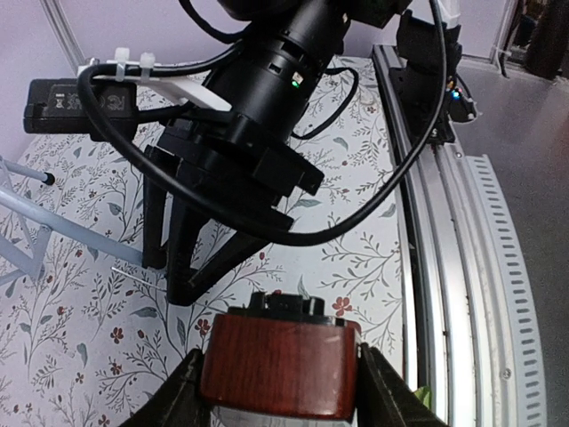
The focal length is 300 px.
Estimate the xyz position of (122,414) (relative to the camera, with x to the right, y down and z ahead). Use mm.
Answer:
(-151, 194, 214)

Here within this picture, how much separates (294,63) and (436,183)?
0.264m

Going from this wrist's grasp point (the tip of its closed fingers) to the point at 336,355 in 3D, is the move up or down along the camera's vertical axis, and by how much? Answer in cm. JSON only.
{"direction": "up", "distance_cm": 1.7}

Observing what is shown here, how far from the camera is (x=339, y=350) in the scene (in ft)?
0.218

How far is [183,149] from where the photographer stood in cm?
14.1

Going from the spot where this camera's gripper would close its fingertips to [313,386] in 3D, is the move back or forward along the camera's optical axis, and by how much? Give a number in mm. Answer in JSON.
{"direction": "back", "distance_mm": 32}

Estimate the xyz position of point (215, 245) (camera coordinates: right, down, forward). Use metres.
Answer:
(-0.071, 0.038, 0.315)

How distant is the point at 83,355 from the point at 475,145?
1.842 feet

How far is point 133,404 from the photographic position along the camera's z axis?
0.221 m

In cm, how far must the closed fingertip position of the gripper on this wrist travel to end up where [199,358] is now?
2.8

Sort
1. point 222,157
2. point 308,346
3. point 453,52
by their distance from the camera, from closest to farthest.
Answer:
point 308,346 < point 222,157 < point 453,52

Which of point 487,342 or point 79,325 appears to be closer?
point 487,342

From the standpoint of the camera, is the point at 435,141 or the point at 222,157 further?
the point at 435,141

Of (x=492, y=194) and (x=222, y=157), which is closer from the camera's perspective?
(x=222, y=157)

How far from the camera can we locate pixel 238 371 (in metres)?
0.065

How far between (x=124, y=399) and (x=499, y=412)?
349 millimetres

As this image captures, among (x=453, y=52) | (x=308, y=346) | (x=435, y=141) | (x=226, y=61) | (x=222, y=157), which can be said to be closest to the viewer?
(x=308, y=346)

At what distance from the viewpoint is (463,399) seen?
0.649 ft

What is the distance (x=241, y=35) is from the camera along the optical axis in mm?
156

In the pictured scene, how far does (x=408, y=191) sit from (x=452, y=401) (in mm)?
237

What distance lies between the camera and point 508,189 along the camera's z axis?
0.322 m

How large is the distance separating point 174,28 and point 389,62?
0.463 metres

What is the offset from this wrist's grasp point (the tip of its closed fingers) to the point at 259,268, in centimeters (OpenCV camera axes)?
(-2.3, 0.6, 20.3)

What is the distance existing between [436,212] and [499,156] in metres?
0.166

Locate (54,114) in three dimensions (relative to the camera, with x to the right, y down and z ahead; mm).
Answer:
(-90, -38, 92)

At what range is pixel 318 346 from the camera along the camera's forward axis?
0.219 feet

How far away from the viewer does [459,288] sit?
25.9 cm
